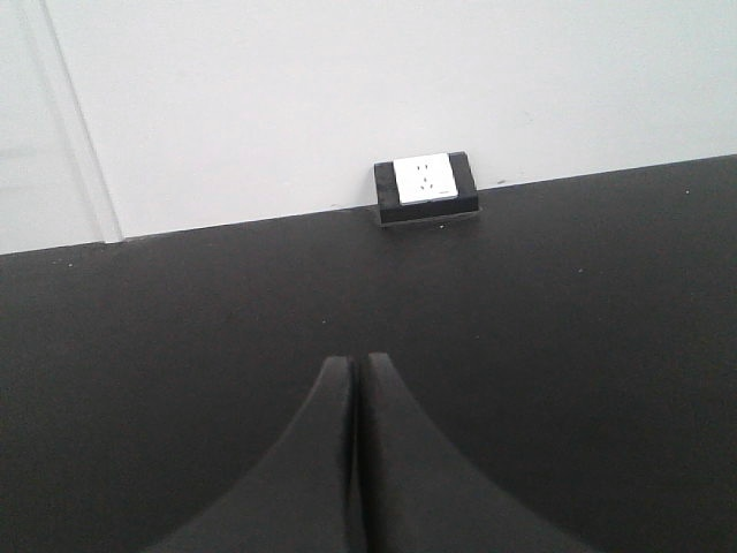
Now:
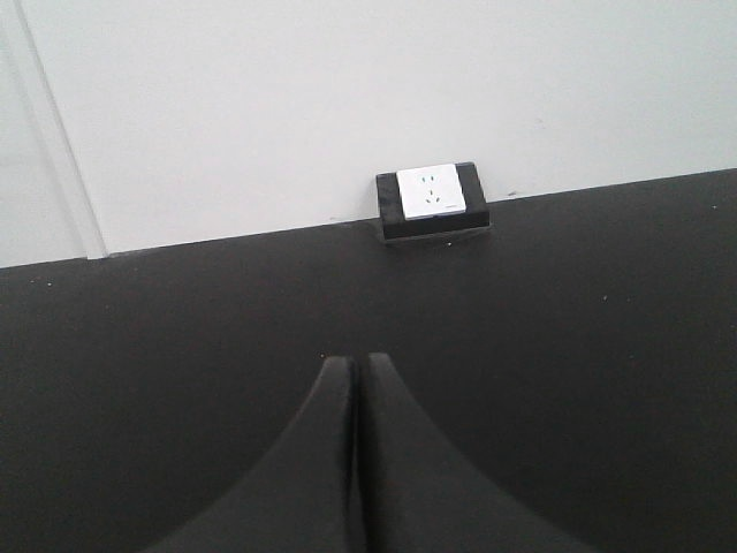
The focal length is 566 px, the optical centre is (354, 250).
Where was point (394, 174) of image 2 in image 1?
[391, 163]
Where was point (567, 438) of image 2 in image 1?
[538, 387]
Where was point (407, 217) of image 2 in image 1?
[402, 202]
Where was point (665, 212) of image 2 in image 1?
[641, 197]
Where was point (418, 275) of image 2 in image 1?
[412, 255]
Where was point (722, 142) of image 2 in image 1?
[698, 133]
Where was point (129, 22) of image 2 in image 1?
[145, 21]
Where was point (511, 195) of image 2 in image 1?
[501, 183]
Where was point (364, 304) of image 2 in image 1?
[362, 280]
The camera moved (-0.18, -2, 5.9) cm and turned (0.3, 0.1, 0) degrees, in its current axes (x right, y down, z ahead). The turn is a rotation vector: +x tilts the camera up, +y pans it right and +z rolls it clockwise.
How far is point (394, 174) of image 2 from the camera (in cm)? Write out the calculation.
In image 1: (391, 163)
Lens distortion: small
With the camera's turn undone = (391, 163) rotated by (-0.3, -0.1, 0) degrees = (390, 166)
Parallax in y = 166 − 174 = -8 px, too small to triangulate
Depth ≈ 82.4 cm
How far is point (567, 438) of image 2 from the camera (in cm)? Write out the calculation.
In image 1: (538, 387)
Lens distortion: small
With the camera's turn undone = (538, 387) rotated by (-0.3, -0.1, 0) degrees = (537, 390)
Parallax in y = 390 − 438 = -48 px
Pixels from centre = 390 − 250 = 140 px
Depth = (focal length × move down − pixels from centre × move ahead) / parallax = (566 × (-2) − 140 × 5.9) / (-48) = (-1132 − 826) / (-48) = -1958 / (-48) = 40.8 cm
